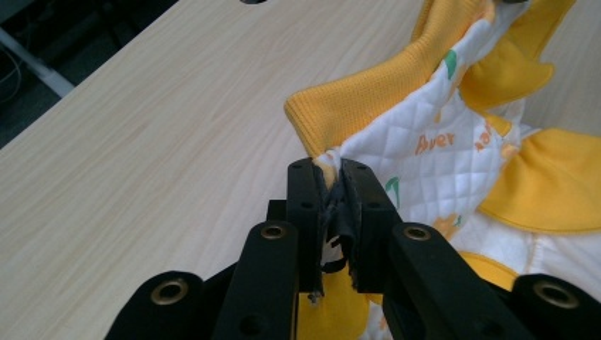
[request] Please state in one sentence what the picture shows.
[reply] The picture shows a black two-jaw gripper positioned at a white and yellow quilted cloth item on a light wood-grain table.
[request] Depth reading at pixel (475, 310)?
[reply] 5 cm
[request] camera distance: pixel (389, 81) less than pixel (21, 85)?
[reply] yes
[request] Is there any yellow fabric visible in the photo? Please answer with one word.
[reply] Yes
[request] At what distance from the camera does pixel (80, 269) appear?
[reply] 23 cm
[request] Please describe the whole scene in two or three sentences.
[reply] A black robotic gripper extends from the bottom of the view toward a quilted white fabric item with yellow trim and a printed pattern. The item rests on a pale table with a wood-grain surface. A dark area is visible beyond the edge of the table in the upper left.
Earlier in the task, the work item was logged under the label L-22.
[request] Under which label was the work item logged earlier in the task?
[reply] Label L-22
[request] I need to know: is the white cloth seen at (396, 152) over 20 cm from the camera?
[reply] no
